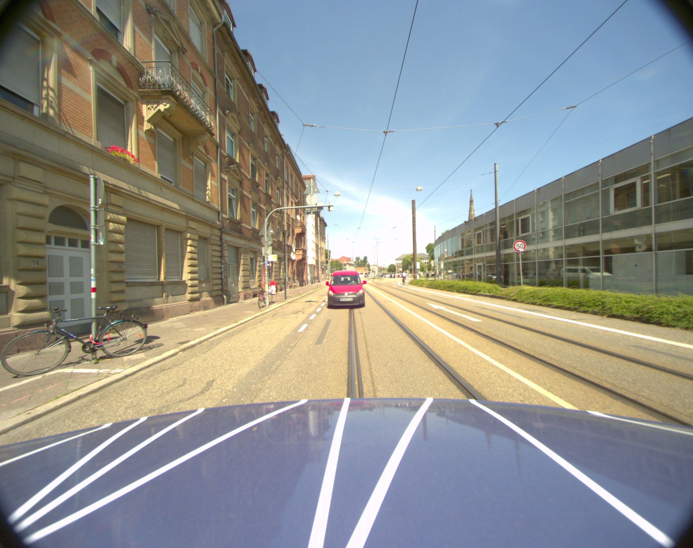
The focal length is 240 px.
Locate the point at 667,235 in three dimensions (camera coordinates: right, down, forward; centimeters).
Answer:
(1389, -178, 1057)

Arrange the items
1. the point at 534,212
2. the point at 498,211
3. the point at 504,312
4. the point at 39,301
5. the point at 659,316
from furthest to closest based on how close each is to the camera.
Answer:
the point at 498,211, the point at 534,212, the point at 504,312, the point at 659,316, the point at 39,301

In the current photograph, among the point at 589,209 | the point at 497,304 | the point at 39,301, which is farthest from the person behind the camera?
the point at 589,209

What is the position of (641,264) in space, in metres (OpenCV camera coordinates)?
(13.53, -0.57, 11.23)

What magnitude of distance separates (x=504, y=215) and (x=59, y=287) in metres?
25.6

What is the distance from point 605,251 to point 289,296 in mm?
19974

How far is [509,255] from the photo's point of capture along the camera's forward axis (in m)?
21.3

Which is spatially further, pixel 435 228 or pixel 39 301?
pixel 435 228

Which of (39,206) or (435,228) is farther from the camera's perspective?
(435,228)

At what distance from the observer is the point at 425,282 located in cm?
2803

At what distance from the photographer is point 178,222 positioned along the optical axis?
9.59 metres

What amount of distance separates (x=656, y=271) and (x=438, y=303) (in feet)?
29.5

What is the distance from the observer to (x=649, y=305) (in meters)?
7.20

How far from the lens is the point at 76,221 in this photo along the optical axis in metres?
6.28

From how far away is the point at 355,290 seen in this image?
439 inches

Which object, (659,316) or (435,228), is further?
(435,228)

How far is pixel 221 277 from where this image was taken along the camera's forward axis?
12475 millimetres

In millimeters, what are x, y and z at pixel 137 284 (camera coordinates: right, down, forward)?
(-6922, 263, 8017)

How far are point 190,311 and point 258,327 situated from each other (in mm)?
3847

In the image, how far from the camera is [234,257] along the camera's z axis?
14.7m

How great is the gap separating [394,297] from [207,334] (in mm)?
11876

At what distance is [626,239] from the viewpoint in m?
11.5

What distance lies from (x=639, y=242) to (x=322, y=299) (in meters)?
17.2
